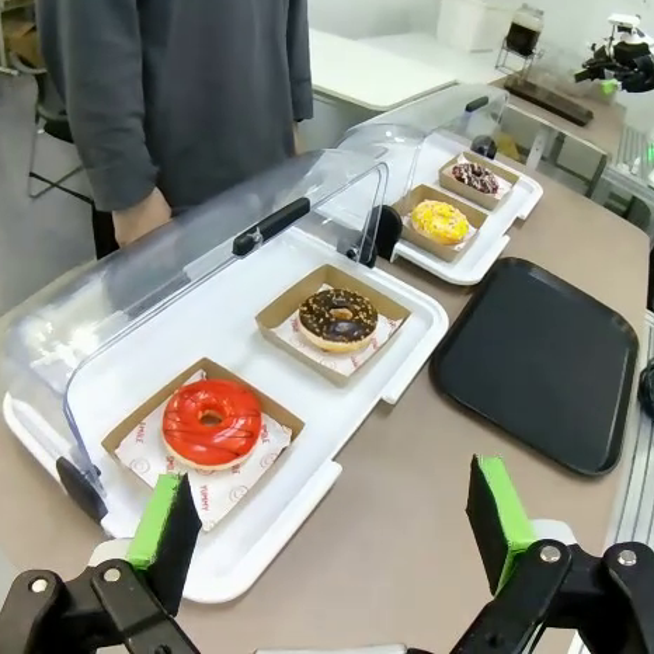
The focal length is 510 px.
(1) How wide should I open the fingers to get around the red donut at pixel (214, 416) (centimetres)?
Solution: 9.1 centimetres
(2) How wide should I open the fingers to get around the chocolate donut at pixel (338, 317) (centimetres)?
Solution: 8.7 centimetres
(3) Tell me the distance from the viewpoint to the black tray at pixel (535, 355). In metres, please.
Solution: 0.625 metres
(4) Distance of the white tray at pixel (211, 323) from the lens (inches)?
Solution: 23.3 inches
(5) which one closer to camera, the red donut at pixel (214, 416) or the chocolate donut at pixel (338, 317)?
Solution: the red donut
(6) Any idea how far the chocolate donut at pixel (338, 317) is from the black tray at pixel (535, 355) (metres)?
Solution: 0.273 metres
